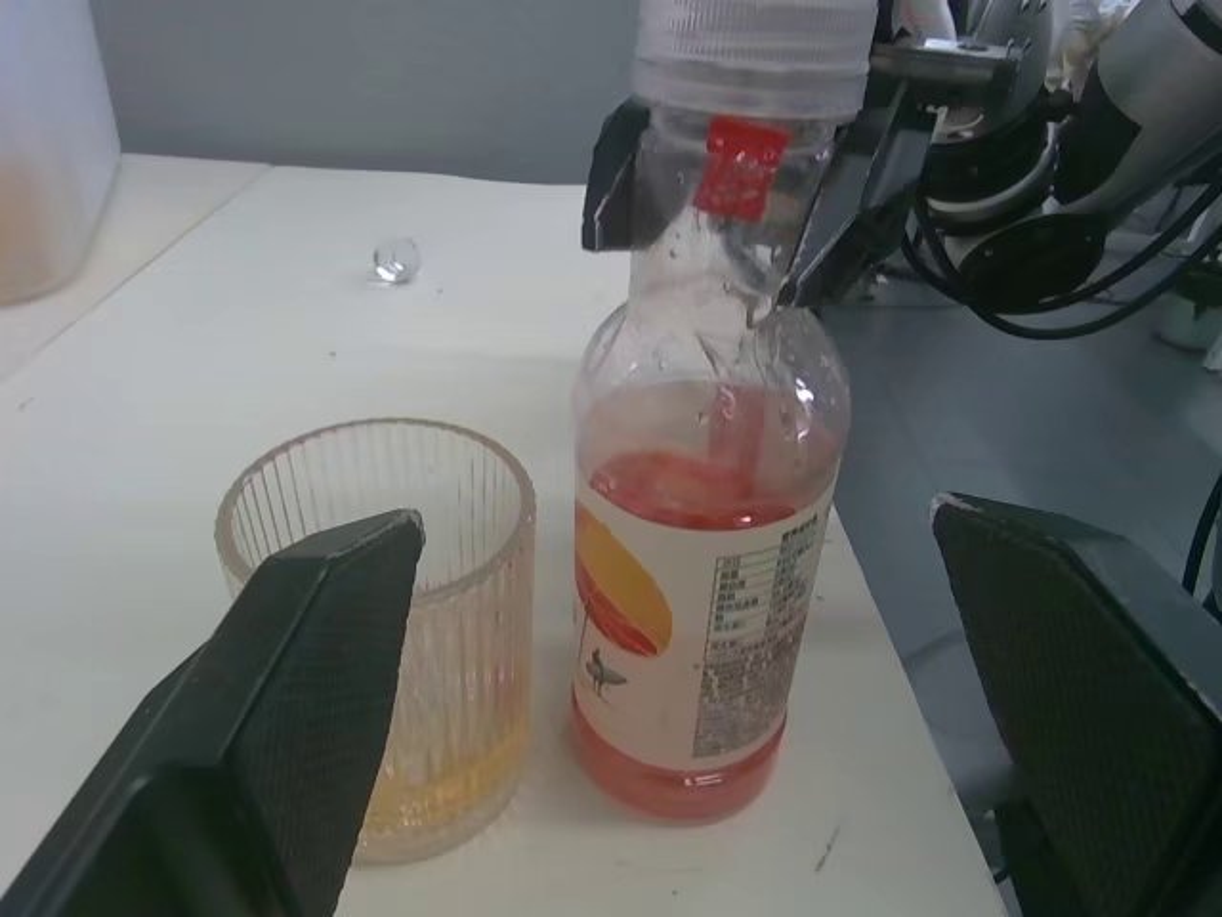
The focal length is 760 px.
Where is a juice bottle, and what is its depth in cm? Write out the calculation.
Pixel: (711, 390)
Edge pixels: (575, 398), (847, 414)
Apparent span = √((847 - 575)² + (414 - 398)²) = 272 px
Real span ≈ 5.9 cm
Distance from the camera = focal length · real span / apparent span = 760 · 5.9 / 272 = 16.5 cm
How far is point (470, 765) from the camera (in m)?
0.188
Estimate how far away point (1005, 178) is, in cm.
30.5
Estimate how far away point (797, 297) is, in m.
0.153
